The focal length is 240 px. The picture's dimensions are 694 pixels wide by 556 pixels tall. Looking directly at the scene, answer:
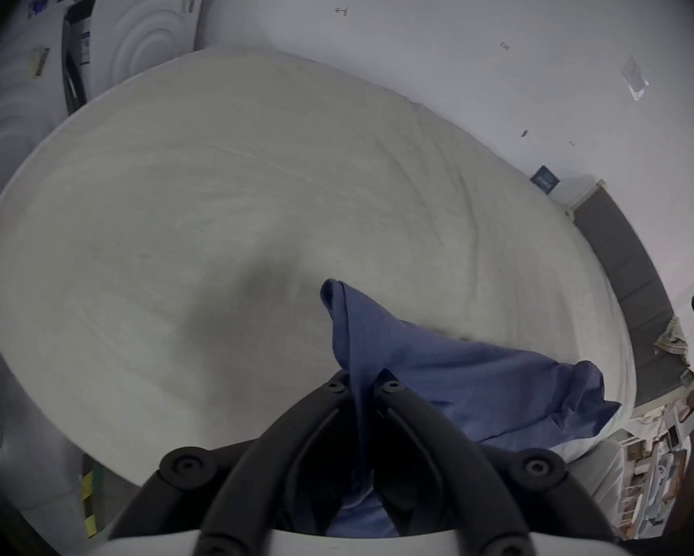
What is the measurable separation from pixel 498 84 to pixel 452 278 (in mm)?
993

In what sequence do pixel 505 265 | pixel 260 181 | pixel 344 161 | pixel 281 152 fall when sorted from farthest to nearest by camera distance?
pixel 505 265 > pixel 344 161 > pixel 281 152 > pixel 260 181

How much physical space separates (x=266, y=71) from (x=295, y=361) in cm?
56.2

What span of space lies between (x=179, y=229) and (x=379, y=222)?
234 mm

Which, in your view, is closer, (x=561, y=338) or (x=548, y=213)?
(x=561, y=338)

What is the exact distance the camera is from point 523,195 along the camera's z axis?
739 mm

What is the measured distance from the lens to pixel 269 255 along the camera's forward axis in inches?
8.81

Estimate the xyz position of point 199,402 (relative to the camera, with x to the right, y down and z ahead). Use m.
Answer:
(-0.116, 0.098, 0.149)

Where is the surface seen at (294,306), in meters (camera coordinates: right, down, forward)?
(-0.049, 0.026, 0.215)

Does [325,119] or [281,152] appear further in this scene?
[325,119]

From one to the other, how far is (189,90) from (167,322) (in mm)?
390

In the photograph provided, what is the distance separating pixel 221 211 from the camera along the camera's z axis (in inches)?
8.65

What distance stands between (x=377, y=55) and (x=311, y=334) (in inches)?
41.79

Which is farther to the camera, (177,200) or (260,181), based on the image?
(260,181)

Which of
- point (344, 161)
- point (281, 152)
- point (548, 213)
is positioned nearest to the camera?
point (281, 152)

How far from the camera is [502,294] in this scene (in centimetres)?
36.6

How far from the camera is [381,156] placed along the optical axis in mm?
373

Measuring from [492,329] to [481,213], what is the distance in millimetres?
268

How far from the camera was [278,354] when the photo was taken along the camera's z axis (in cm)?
19.2

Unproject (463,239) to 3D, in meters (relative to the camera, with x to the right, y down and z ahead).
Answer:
(0.199, -0.064, 0.373)

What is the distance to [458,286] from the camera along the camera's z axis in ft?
1.044

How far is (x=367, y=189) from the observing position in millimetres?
320

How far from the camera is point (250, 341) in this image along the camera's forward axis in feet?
0.612
